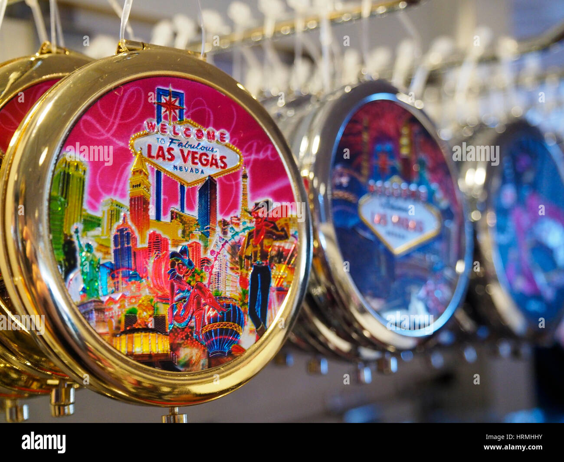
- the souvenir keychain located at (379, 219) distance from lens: 10 inches
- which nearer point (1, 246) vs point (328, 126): Point (1, 246)
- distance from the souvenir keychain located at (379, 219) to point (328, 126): 1 inch
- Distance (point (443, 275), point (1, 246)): 5 inches
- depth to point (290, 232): 8 inches
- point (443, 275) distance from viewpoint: 10 inches
